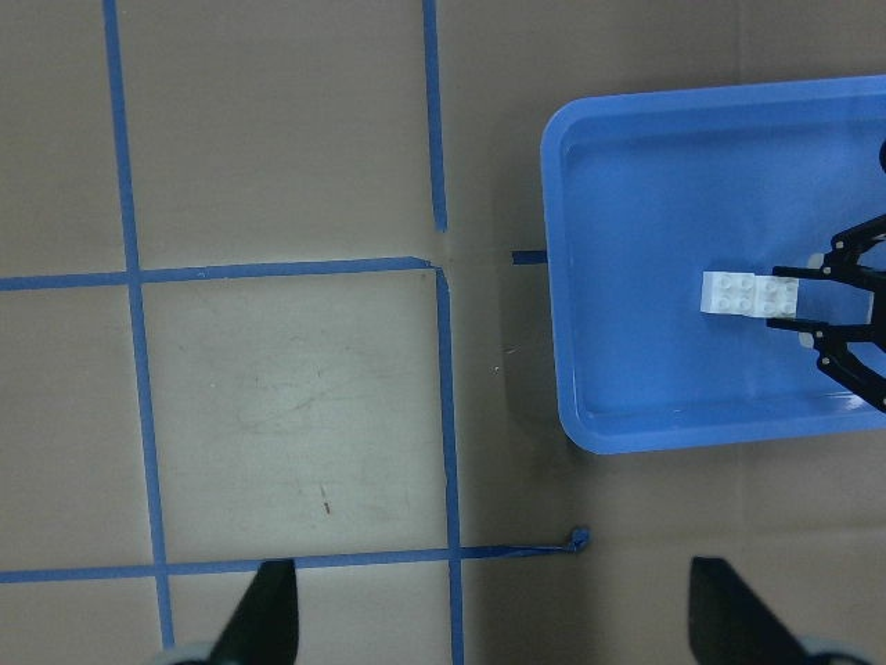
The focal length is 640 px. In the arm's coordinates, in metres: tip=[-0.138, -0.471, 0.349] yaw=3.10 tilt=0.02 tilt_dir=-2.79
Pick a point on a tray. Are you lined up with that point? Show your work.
Tray: at (625, 209)
Where the gripper would land: (453, 363)
Offset right in the image ≈ 0.135 m
Offset up in the image ≈ 0.121 m
Image right, in the arm's axes = (cos(yaw), sin(yaw)) = (cos(3.10), sin(3.10)) = (-0.999, 0.042)
Image up, in the arm's axes = (-sin(yaw), cos(yaw)) = (-0.042, -0.999)
Move = offset right * image right + offset up * image up = 0.135 * (-0.999, 0.042) + 0.121 * (-0.042, -0.999) = (-0.140, -0.115) m
Goal = tip + move = (-0.138, -0.471) + (-0.140, -0.115) = (-0.278, -0.586) m
Length of the move = sqrt((-0.140)^2 + (-0.115)^2) = 0.181 m
Lined up (within 0.02 m)? 0.181 >= 0.02, so no
